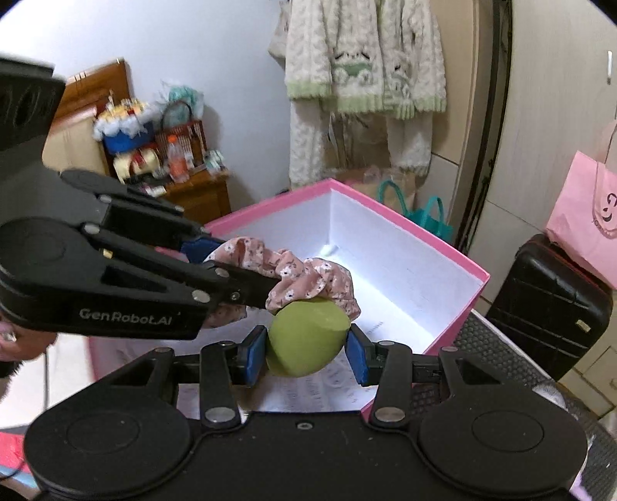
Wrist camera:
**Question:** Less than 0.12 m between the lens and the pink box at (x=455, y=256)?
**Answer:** nope

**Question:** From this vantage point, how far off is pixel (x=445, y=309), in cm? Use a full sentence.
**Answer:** Measured from the camera, pixel (x=445, y=309) is 25.3 cm away.

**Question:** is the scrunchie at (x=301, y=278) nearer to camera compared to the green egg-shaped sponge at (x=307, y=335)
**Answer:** nope

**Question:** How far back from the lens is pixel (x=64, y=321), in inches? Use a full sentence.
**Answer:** Pixel (x=64, y=321) lies at roughly 2.5 in from the camera.

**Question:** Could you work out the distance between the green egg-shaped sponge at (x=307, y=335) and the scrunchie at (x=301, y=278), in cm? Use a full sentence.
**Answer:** The 3D distance between the green egg-shaped sponge at (x=307, y=335) and the scrunchie at (x=301, y=278) comes to 3.2 cm.

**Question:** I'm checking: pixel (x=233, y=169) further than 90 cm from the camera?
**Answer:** yep

